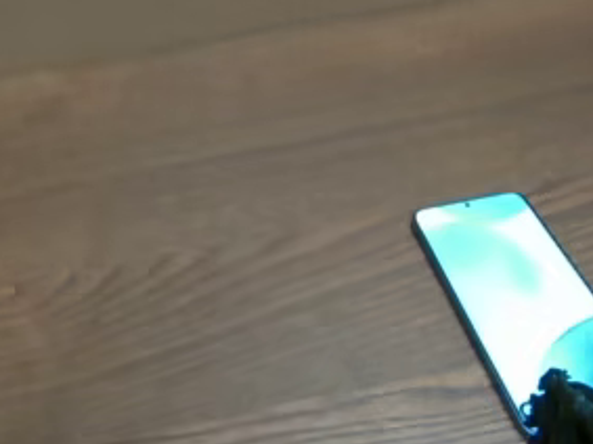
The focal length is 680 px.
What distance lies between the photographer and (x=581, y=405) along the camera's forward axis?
93 mm

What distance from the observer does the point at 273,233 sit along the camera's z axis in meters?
0.45

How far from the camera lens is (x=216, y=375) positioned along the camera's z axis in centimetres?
38.0

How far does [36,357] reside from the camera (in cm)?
38.8

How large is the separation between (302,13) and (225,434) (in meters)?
0.41

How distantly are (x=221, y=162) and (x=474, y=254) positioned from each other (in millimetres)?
191

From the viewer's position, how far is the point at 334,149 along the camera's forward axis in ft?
1.68

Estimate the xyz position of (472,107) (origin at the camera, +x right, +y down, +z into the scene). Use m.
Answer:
(0.135, -0.089, 0.542)

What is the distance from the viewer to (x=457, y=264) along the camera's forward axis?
1.388ft

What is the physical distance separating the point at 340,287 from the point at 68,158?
239 mm

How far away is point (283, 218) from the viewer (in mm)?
463

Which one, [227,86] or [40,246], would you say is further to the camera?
[227,86]

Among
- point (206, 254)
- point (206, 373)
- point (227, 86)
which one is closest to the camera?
point (206, 373)

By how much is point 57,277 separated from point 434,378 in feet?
0.78

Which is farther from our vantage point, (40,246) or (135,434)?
(40,246)

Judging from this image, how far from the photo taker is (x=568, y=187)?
478mm

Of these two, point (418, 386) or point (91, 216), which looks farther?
point (91, 216)

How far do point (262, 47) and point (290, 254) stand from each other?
253 mm

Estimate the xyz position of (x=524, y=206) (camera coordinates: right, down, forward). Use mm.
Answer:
(144, -11, 454)

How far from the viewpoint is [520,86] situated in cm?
55.8

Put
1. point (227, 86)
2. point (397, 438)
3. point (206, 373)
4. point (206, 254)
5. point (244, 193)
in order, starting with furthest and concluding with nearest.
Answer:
point (227, 86) → point (244, 193) → point (206, 254) → point (206, 373) → point (397, 438)

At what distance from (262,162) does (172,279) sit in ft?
0.40

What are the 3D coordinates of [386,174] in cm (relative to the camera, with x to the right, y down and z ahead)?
(6.2, -3.4, 49.1)
